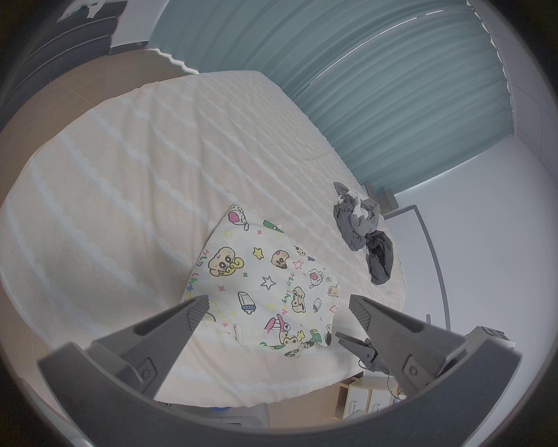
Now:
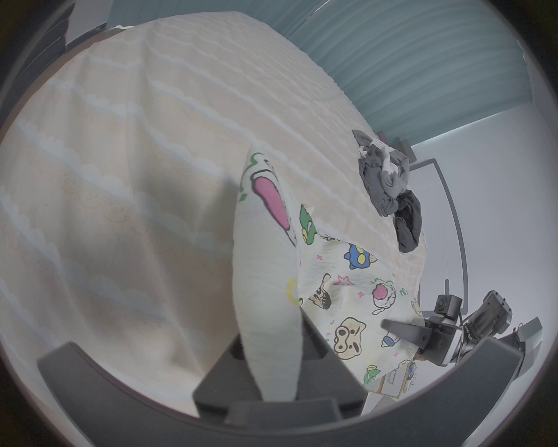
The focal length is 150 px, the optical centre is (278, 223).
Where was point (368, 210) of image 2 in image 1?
[338, 243]
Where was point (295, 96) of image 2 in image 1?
[289, 157]
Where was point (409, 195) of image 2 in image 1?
[381, 235]
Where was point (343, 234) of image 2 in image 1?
[311, 254]
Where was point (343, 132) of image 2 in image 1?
[324, 184]
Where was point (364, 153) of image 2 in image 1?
[341, 200]
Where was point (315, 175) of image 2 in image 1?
[295, 213]
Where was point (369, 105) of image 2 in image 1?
[357, 159]
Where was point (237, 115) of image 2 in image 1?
[251, 171]
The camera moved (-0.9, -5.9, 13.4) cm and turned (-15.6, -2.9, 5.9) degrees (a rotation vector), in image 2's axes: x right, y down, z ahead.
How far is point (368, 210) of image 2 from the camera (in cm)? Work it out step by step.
Same point in image 1: (338, 243)
Lens distortion: too large to triangulate
Estimated depth: about 40.5 cm
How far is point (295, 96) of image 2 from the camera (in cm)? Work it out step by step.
Same point in image 1: (289, 157)
Lens distortion: too large to triangulate
Estimated depth: about 30.9 cm
